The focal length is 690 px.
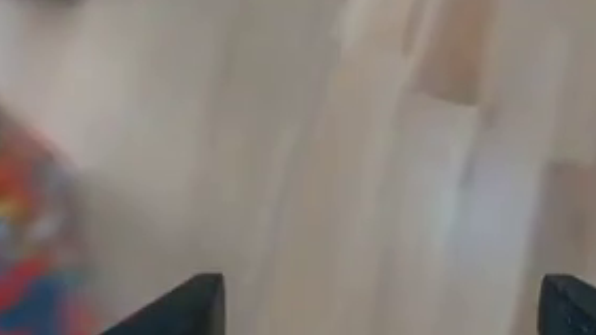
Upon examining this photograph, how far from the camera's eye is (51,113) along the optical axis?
24.4cm

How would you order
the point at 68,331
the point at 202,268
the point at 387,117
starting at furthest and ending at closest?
the point at 387,117 → the point at 202,268 → the point at 68,331

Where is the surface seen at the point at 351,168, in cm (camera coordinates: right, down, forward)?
(3.0, 0.1, 38.9)

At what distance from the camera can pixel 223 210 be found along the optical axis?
0.755ft

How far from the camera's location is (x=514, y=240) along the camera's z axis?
1.220 feet

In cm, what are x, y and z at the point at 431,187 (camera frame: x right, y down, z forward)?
(7.5, 1.1, 38.4)

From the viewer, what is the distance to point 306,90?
0.802 feet

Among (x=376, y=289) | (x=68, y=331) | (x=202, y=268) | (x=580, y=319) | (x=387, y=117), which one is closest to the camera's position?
(x=580, y=319)

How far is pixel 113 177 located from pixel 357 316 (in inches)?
6.89

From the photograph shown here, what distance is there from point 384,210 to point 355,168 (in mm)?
30

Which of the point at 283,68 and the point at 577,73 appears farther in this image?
the point at 577,73

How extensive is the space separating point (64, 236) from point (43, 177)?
0.019 metres

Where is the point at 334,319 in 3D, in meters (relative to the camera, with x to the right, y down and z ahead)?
(0.019, 0.080, 0.362)

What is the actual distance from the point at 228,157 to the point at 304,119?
0.030 m

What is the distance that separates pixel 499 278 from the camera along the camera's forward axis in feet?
1.199

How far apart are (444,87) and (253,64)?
7.35 inches

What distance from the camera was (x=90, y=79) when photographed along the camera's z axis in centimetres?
24.8

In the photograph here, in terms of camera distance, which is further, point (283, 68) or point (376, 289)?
point (376, 289)

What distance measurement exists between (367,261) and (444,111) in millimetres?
100

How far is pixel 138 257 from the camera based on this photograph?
8.88 inches

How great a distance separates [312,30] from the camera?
0.252 metres

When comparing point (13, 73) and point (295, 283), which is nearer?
point (13, 73)

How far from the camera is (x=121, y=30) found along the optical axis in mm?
254
